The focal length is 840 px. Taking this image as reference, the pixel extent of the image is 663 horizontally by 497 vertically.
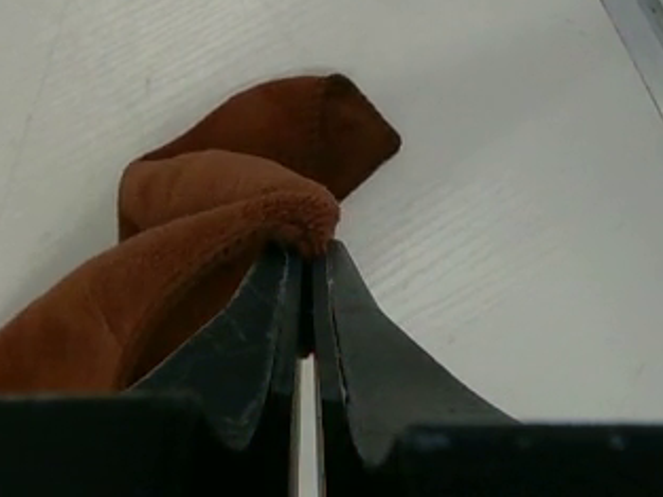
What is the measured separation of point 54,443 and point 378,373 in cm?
5.7

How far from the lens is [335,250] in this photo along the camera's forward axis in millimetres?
138

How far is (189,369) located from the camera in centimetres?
8.9

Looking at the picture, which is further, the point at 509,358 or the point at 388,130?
the point at 509,358

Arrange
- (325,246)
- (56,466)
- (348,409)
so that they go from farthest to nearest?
(325,246) > (348,409) > (56,466)

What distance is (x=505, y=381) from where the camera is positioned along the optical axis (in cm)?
36.7

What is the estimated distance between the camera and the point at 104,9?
323 millimetres

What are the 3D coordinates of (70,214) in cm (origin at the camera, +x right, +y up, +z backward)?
(-10.5, 1.4, -33.5)

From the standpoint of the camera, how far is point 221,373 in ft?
0.288

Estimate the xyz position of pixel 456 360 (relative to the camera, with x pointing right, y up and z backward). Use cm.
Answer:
(5.3, -4.7, -36.3)

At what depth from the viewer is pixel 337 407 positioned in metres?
0.080

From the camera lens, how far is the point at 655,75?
36.5cm

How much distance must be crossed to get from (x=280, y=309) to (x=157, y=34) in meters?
0.246

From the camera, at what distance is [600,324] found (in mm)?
369

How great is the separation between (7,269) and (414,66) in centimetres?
18.5

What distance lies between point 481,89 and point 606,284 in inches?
3.98

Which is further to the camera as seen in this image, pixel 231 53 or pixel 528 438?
pixel 231 53

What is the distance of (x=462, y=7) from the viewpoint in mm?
339

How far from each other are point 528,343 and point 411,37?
0.461 ft

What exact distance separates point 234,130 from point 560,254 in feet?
0.492

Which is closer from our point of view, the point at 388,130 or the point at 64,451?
the point at 64,451

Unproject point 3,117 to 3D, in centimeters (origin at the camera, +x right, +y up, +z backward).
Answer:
(-13.1, 5.2, -32.5)

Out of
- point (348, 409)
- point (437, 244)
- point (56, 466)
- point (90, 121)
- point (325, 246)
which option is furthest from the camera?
point (437, 244)
